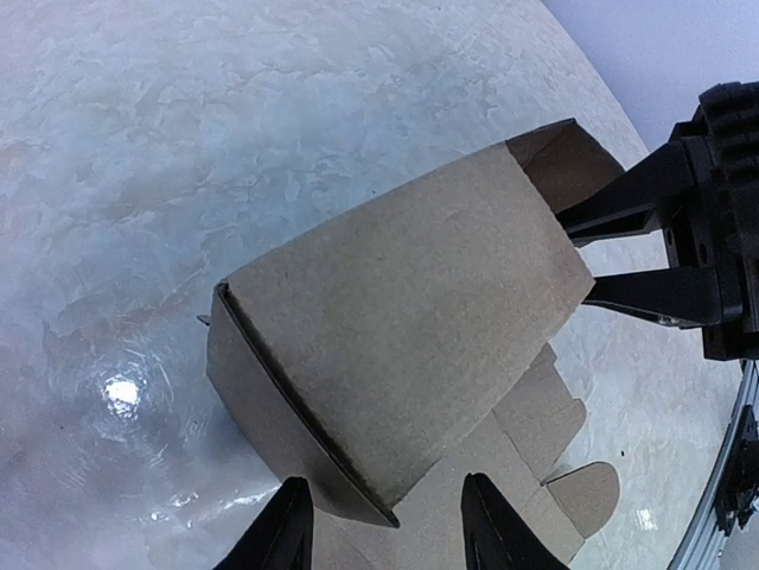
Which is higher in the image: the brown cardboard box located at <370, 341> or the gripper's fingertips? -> The brown cardboard box located at <370, 341>.
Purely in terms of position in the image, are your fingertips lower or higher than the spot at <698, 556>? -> Higher.
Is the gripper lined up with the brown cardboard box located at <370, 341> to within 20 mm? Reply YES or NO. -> NO.
